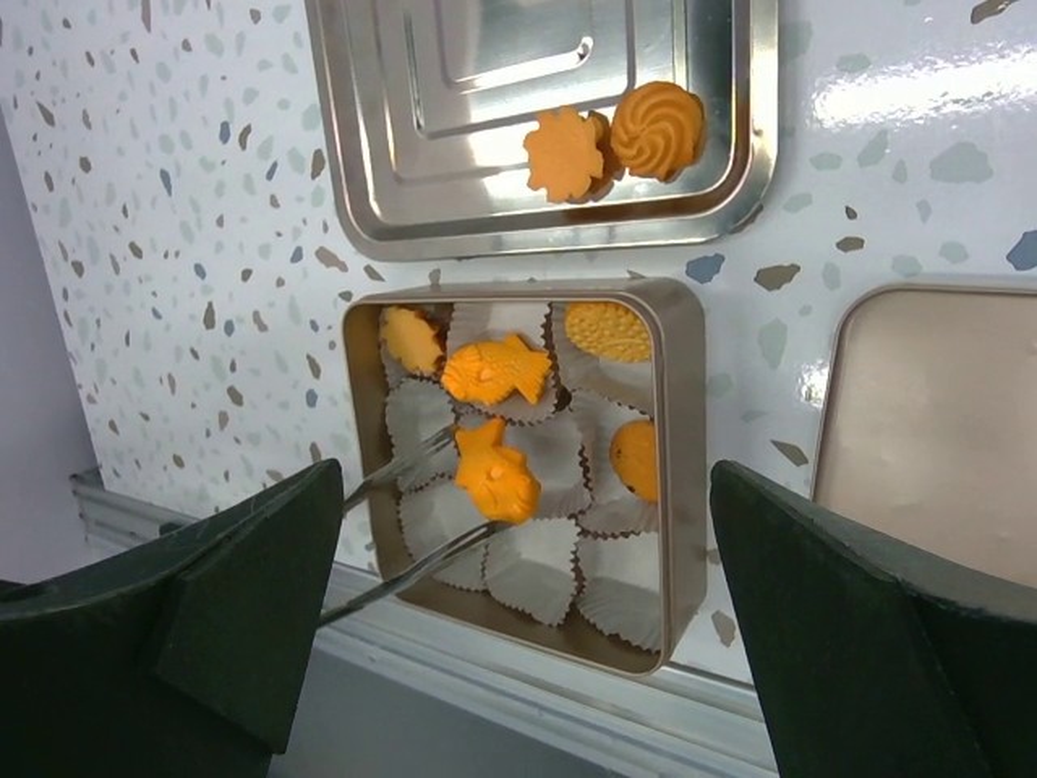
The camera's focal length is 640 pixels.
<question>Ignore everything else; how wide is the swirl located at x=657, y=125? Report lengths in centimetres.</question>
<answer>3.9 cm.</answer>
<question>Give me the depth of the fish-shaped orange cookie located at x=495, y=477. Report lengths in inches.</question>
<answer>12.4 in.</answer>
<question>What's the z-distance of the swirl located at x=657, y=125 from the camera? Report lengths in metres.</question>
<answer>0.275 m.</answer>
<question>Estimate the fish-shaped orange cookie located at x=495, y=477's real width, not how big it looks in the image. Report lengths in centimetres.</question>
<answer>3.4 cm.</answer>
